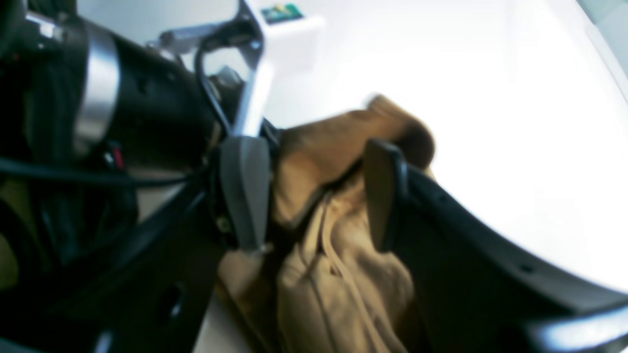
**does the camera sit more than 10 centimeters from the spot at pixel column 178, row 15
Yes or no?**
Yes

**Can you see whether the spot at pixel column 502, row 246 or the spot at pixel column 352, row 58 is farther from the camera? Reply in plain English.**
Probably the spot at pixel column 352, row 58.

**How much distance separates the camera from the spot at pixel column 428, row 42? Reply in plain English.**
32.7 centimeters or so.

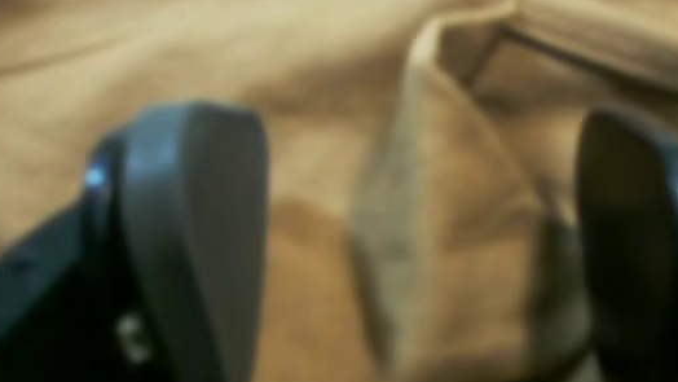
**does the camera sit more than 8.9 centimeters from the spot at pixel column 78, row 66
Yes or no?**
Yes

**How much distance separates the camera from the spot at pixel column 17, row 191? Reply in plain English.**
12.7 centimeters or so.

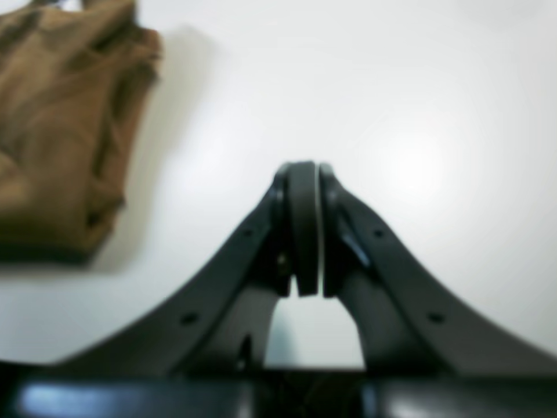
**does the camera sit more than 10 centimeters from the t-shirt at column 35, row 128
Yes or no?**
Yes

**How much distance separates the camera from the spot at pixel column 553, row 331? Reply in plain English.**
14.4 centimeters or so.

